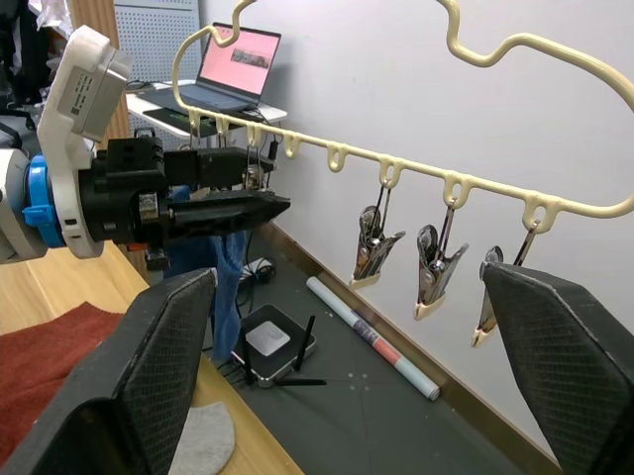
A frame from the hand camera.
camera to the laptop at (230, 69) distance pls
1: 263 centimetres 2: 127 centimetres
2
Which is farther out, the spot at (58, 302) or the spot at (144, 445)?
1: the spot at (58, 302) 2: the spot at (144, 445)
1
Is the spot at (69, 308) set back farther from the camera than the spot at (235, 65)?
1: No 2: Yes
1
